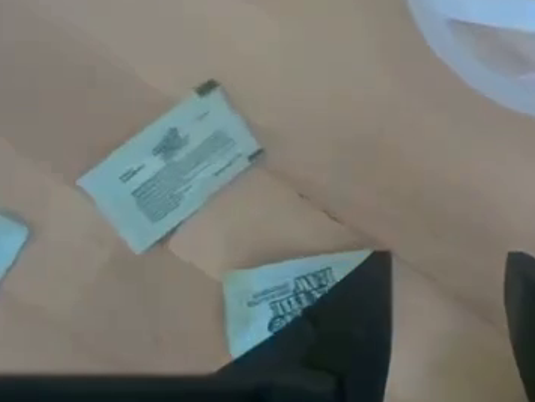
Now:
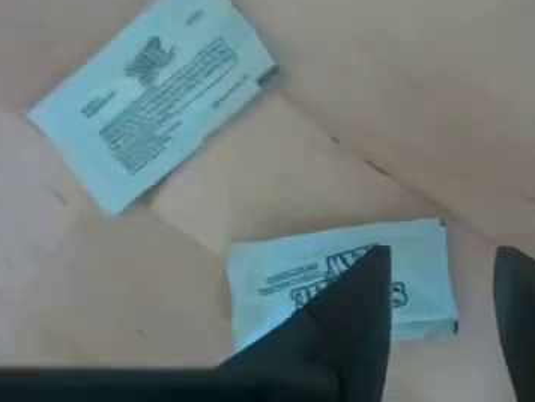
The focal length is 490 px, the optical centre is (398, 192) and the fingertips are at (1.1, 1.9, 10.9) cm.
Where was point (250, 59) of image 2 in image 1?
[242, 143]
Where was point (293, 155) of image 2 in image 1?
[272, 208]
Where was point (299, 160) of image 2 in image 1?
[277, 211]
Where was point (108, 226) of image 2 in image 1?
[134, 262]
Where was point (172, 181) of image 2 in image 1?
[183, 228]
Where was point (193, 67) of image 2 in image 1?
[201, 148]
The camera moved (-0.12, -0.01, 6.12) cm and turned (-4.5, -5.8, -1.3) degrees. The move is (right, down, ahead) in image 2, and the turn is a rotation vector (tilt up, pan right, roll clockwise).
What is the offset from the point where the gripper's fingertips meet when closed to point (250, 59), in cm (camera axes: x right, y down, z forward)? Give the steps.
In image 1: (242, 143)
Lens distortion: small
With the camera's turn undone = (242, 143) rotated by (4.5, 5.8, 1.3) degrees = (295, 103)
Parallax in x = 295 − 250 = 45 px
Pixels from centre = 295 − 398 = -103 px
Depth = (focal length × move right − pixels from centre × move ahead) ÷ parallax = (490 × (-0.12) − (-103) × 6.12) ÷ 45 = (-58.8 − (-630.36)) ÷ 45 = 571.56 ÷ 45 = 12.7 cm
Right of the camera = (x − centre x) × depth ÷ focal length = (250 − 398) × 12.7 ÷ 490 = -3.8 cm
Down from the camera = (y − centre y) × depth ÷ focal length = (59 − 192) × 12.7 ÷ 490 = -3.4 cm
Offset = (right, down, depth) − fingertips = (-3.8, -3.4, 12.7) − (1.1, 1.9, 10.9) = (-4.9, -5.3, 1.8) cm
Would closing now pinch that exact spot? no
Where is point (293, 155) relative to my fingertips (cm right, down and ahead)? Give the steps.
In image 1: (272, 208)
Lens distortion: small
With the camera's turn undone = (272, 208) rotated by (4.5, 5.8, 1.3) degrees = (324, 167)
Parallax in x = 324 − 293 = 31 px
Pixels from centre = 324 − 398 = -74 px
Depth = (focal length × move right − pixels from centre × move ahead) ÷ parallax = (490 × (-0.12) − (-74) × 6.12) ÷ 31 = (-58.8 − (-452.88)) ÷ 31 = 394.08 ÷ 31 = 12.7 cm
Right of the camera = (x − centre x) × depth ÷ focal length = (293 − 398) × 12.7 ÷ 490 = -2.7 cm
Down from the camera = (y − centre y) × depth ÷ focal length = (155 − 192) × 12.7 ÷ 490 = -1.0 cm
Offset = (right, down, depth) − fingertips = (-2.7, -1.0, 12.7) − (1.1, 1.9, 10.9) = (-3.8, -2.9, 1.8) cm
Would closing now pinch that exact spot? no
